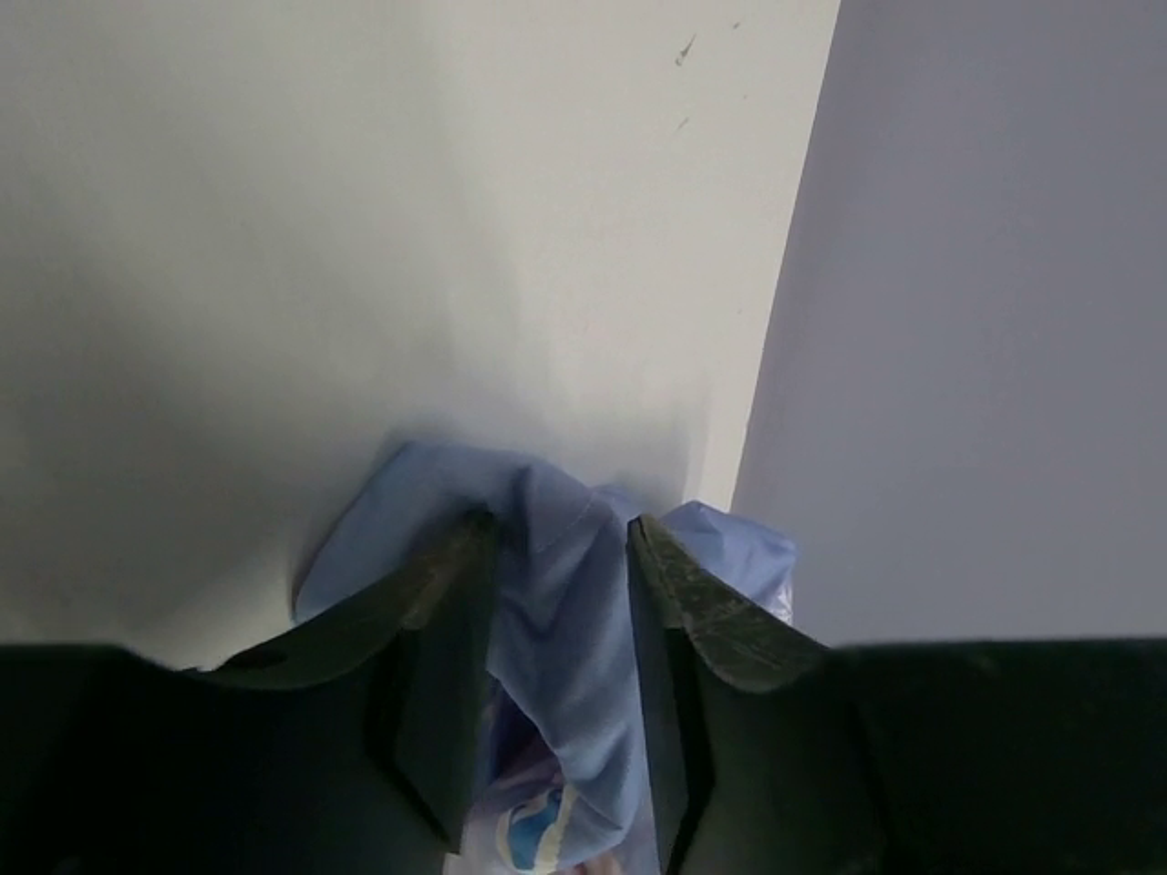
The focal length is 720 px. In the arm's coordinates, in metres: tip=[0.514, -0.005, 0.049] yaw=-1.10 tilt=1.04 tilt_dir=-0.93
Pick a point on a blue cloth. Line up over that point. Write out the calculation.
Blue cloth: pixel (557, 638)
Where the gripper would land: (529, 511)
Error right in the image ≈ -0.011 m, after correcting for the viewing angle (in raw pixels, the point is right of the landing spot)
Error up in the image ≈ -0.024 m
Image right, in the arm's axes = (cos(yaw), sin(yaw)) = (cos(-1.10), sin(-1.10)) = (0.454, -0.891)
Image up, in the arm's axes = (-sin(yaw), cos(yaw)) = (0.891, 0.454)
Move = error right × image right + error up × image up = -0.011 × (0.454, -0.891) + (-0.024) × (0.891, 0.454) = (-0.026, -0.001) m
New position = tip + move = (0.514, -0.005) + (-0.026, -0.001) = (0.488, -0.006) m
Length of the move = √((-0.026)² + (-0.001)²) = 0.026 m
Already lined up (within 0.02 m)? 0.026 ≥ 0.02, so no
